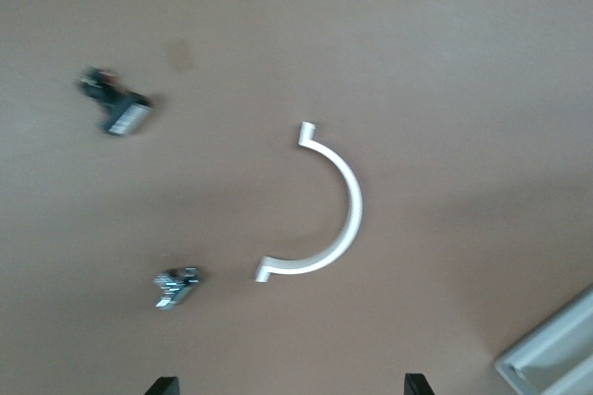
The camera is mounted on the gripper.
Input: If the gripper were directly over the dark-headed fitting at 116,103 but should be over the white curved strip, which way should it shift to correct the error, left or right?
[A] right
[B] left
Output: [A] right
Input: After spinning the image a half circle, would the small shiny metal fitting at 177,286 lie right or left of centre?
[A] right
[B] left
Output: [A] right
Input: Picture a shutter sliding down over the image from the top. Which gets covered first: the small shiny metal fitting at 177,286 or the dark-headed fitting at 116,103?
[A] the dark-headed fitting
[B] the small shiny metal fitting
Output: [A] the dark-headed fitting
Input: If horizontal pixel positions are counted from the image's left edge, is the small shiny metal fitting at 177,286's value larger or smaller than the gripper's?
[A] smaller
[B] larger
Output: [A] smaller
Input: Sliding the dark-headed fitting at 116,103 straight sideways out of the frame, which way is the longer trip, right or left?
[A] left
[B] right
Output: [B] right
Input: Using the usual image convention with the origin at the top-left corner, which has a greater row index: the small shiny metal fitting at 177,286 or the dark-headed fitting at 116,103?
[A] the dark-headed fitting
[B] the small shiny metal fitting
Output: [B] the small shiny metal fitting
